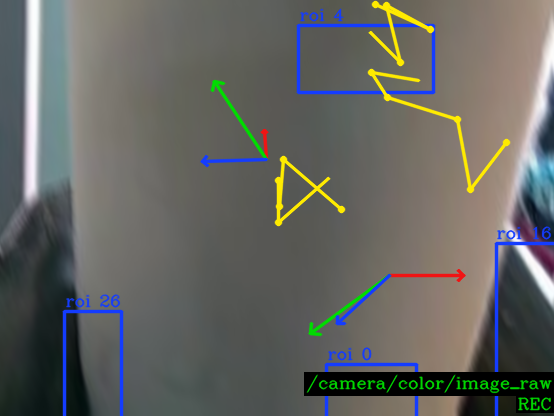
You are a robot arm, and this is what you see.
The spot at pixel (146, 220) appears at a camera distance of 54 millimeters.
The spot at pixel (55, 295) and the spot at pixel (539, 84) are 42 millimeters apart.
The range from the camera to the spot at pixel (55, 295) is 64 millimeters.
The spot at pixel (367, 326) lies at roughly 56 millimeters from the camera.
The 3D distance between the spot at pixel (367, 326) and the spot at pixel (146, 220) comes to 17 millimeters.
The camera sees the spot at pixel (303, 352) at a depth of 55 millimeters.
